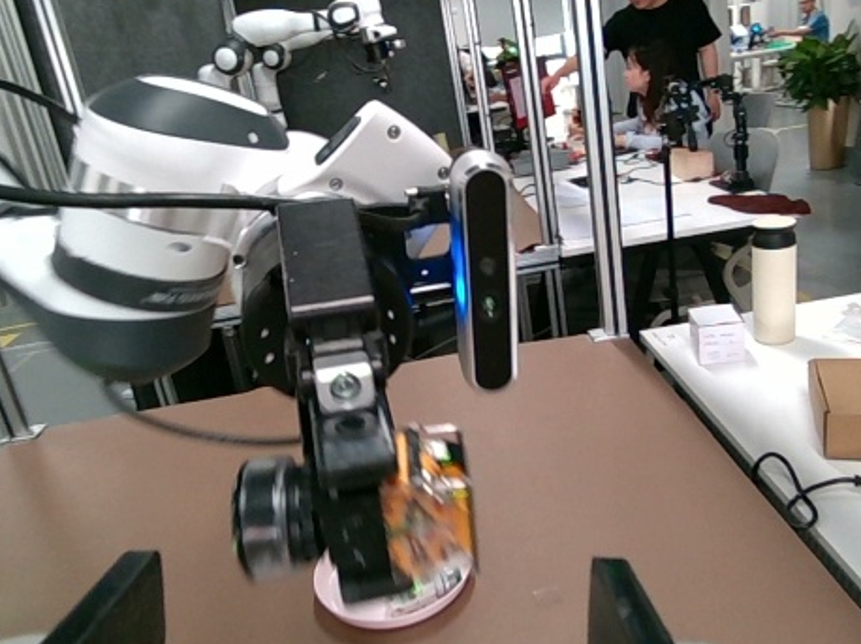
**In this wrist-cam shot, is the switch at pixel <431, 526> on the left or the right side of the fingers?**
Right.

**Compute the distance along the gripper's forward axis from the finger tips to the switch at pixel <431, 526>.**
Approximately 12.8 cm.

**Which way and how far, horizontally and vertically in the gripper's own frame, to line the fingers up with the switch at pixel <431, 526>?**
Right by 1.2 cm, down by 4.5 cm.

